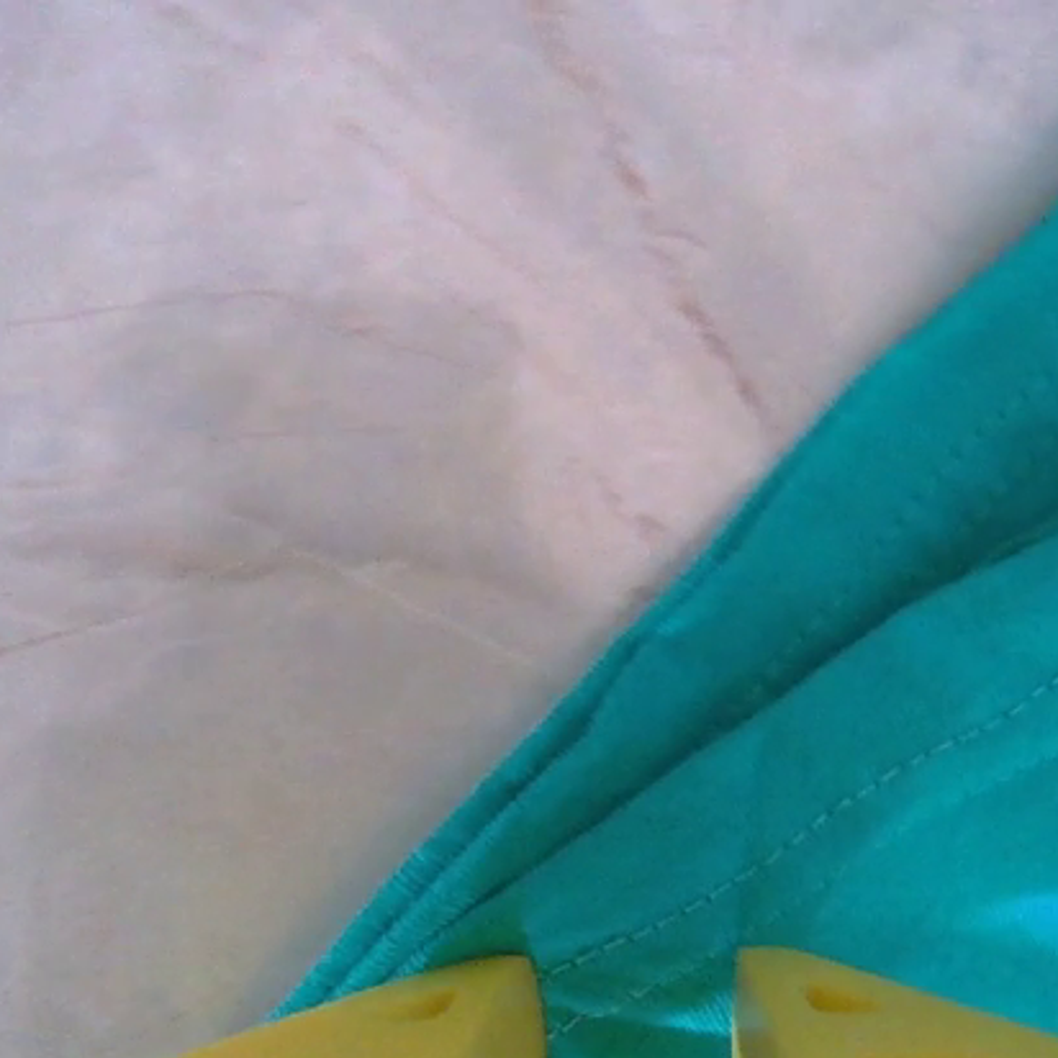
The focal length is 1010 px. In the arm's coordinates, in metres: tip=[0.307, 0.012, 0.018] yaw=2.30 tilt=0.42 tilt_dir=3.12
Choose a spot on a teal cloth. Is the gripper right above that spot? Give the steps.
Teal cloth: at (1002, 720)
Spot straight below the gripper: (623, 1001)
Gap right in the picture ≈ 0.038 m
Gap up in the picture ≈ 0.023 m
Picture right, in the arm's axes = (cos(yaw), sin(yaw)) = (cos(2.30), sin(2.30)) = (-0.666, 0.746)
Picture up, in the arm's axes = (-sin(yaw), cos(yaw)) = (-0.746, -0.666)
Move = gap right × picture right + gap up × picture up = 0.038 × (-0.666, 0.746) + 0.023 × (-0.746, -0.666) = (-0.042, 0.013) m
Goal = tip + move = (0.307, 0.012) + (-0.042, 0.013) = (0.265, 0.025) m
Distance to move = √((-0.042)² + 0.013²) = 0.044 m
Lined up (within 0.02 m)? 0.044 ≥ 0.02, so no
